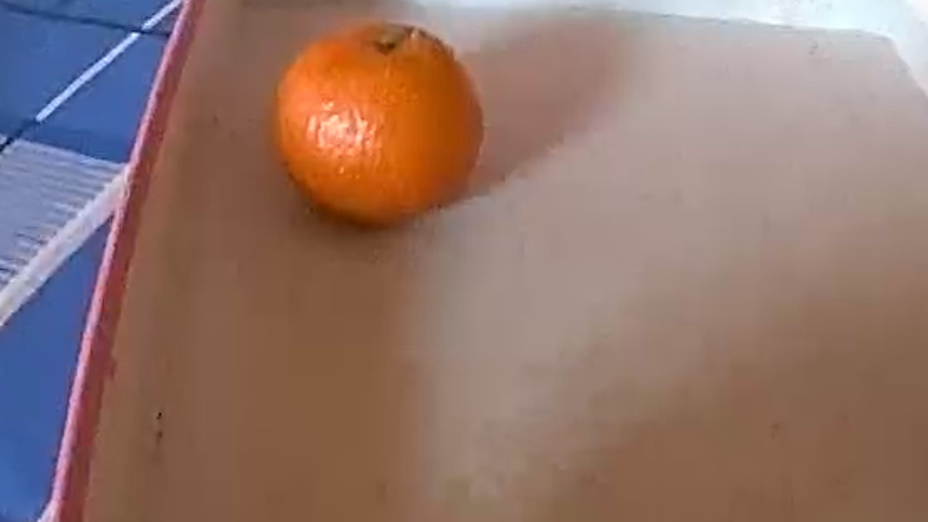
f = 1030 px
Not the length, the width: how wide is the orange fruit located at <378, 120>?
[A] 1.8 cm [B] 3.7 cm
[B]
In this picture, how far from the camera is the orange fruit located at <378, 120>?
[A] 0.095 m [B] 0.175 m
[B]
